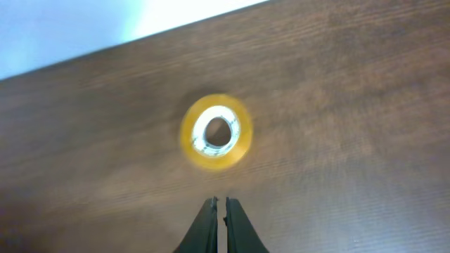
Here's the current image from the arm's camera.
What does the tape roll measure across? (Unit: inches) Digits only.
2.3
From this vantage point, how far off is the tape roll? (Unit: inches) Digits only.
6.9
